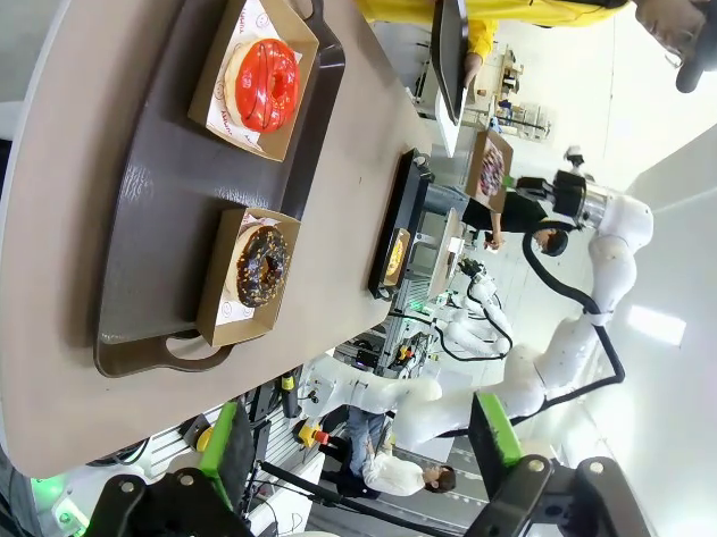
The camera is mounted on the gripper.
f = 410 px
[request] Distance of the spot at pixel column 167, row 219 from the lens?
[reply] The camera is 33.2 cm from the spot at pixel column 167, row 219.
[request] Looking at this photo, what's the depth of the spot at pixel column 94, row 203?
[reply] Roughly 25.5 cm from the viewpoint.
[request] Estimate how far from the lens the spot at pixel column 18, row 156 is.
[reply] I'd say 18.5 cm.
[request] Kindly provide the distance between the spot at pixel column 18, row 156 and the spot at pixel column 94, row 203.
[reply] Around 7.6 cm.
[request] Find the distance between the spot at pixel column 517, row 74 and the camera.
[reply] Somewhere near 408.8 cm.
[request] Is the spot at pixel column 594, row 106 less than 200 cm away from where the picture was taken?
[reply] No.
